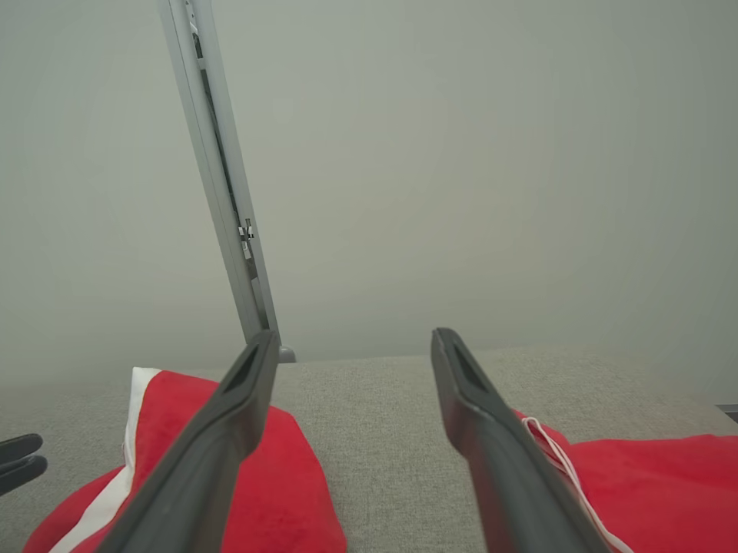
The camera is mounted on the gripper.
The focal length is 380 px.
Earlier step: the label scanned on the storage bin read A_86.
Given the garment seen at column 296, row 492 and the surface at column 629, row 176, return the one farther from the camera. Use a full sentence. Of the garment seen at column 296, row 492 and the surface at column 629, row 176, the one sitting further away is the surface at column 629, row 176.
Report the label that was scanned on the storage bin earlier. The label scanned on the storage bin was A_86.
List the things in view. In view are dark gripper fingers, red fabric with a white band, red fabric with a white cord, a grey textured surface, a metal post and a pale wall.
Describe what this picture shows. Two dark gripper fingers reach over a grey textured surface with red fabric on the left and right, in front of a plain pale wall with a metal post.
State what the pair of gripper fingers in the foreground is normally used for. Grasping and holding objects
